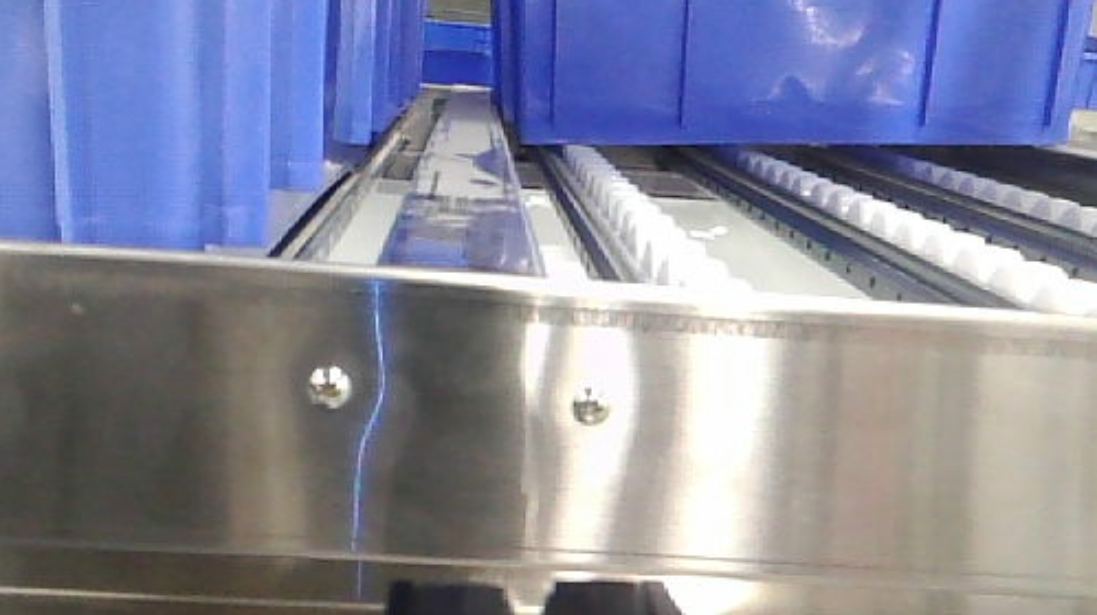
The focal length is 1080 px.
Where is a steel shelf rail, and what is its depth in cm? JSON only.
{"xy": [522, 444], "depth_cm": 24.3}
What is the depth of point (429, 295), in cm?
23.2
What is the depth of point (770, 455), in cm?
24.5
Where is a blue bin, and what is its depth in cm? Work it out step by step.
Pixel: (810, 23)
Opposite edges: (490, 22), (1088, 25)
Size in the image = √((1088 − 490)² + (25 − 22)²) = 598 px
Physical size ≈ 47.7 cm
Distance = focal length × physical size ÷ size in the image = 1080 × 47.7 ÷ 598 = 86.1 cm
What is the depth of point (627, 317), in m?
0.23
